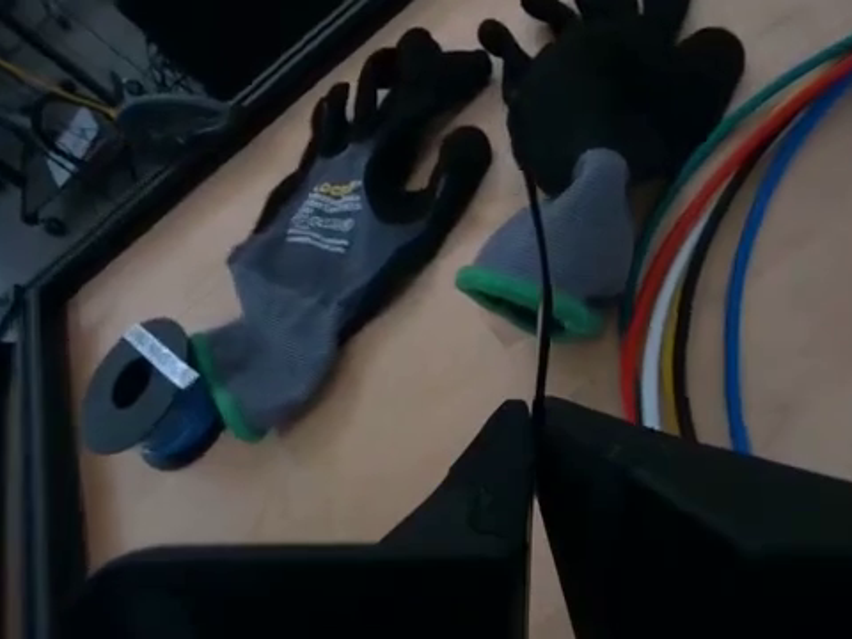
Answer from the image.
What is the lateral distance, with direction, from the gripper tips to the dark roll @ (137, 384)?
left: 6.9 inches
I need the approach-axis distance from the fingertips to the dark roll @ (137, 384).
5.9 inches
